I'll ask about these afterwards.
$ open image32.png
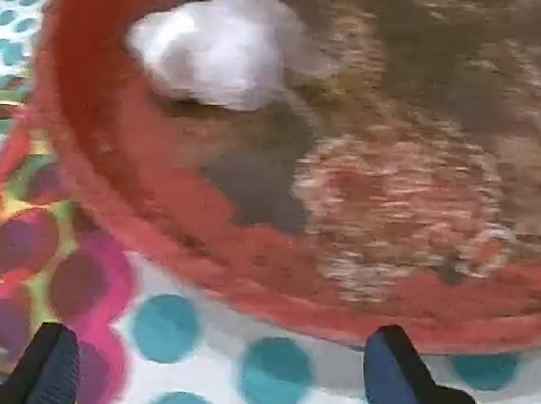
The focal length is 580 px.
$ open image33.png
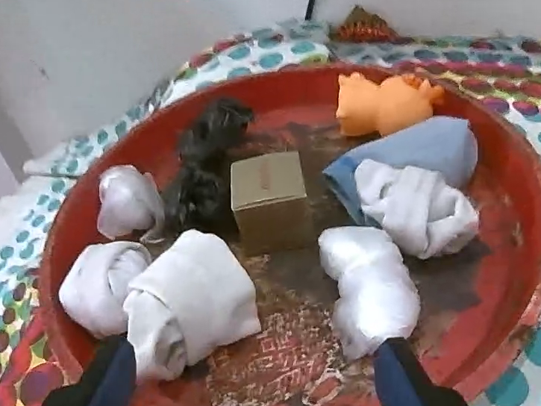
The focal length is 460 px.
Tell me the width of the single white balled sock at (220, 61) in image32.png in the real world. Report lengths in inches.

Approx. 2.6 inches.

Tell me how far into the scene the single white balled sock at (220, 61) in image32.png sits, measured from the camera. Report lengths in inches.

Approx. 8.3 inches.

